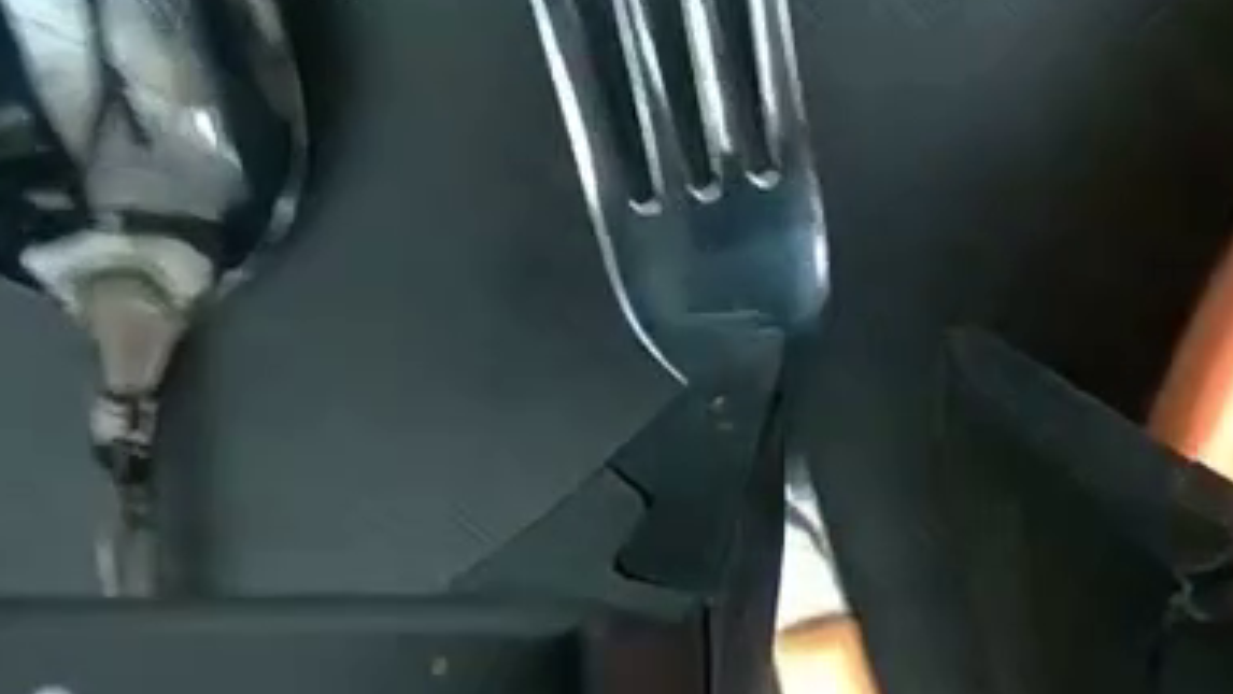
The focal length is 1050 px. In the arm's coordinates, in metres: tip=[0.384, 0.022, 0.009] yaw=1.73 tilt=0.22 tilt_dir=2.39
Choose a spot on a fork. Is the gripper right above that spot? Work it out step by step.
Fork: at (727, 263)
Going straight down, the gripper lands at: (838, 352)
Offset right in the picture ≈ -0.013 m
Offset up in the picture ≈ 0.012 m
Picture right, in the arm's axes = (cos(yaw), sin(yaw)) = (cos(1.73), sin(1.73)) = (-0.159, 0.987)
Picture up, in the arm's axes = (-sin(yaw), cos(yaw)) = (-0.987, -0.159)
Move = offset right × picture right + offset up × picture up = -0.013 × (-0.159, 0.987) + 0.012 × (-0.987, -0.159) = (-0.010, -0.015) m
New position = tip + move = (0.384, 0.022) + (-0.010, -0.015) = (0.374, 0.007) m
Distance to move = √((-0.010)² + (-0.015)²) = 0.018 m
Lined up (within 0.02 m)? 0.018 < 0.02, so yes
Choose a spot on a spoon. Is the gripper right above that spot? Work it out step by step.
Spoon: at (50, 37)
Going straight down, the gripper lands at: (838, 352)
Offset right in the picture ≈ -0.074 m
Offset up in the picture ≈ 0.037 m
Picture right, in the arm's axes = (cos(yaw), sin(yaw)) = (cos(1.73), sin(1.73)) = (-0.159, 0.987)
Picture up, in the arm's axes = (-sin(yaw), cos(yaw)) = (-0.987, -0.159)
Move = offset right × picture right + offset up × picture up = -0.074 × (-0.159, 0.987) + 0.037 × (-0.987, -0.159) = (-0.025, -0.079) m
New position = tip + move = (0.384, 0.022) + (-0.025, -0.079) = (0.359, -0.057) m
Distance to move = √((-0.025)² + (-0.079)²) = 0.083 m
Lined up (within 0.02 m)? 0.083 ≥ 0.02, so no
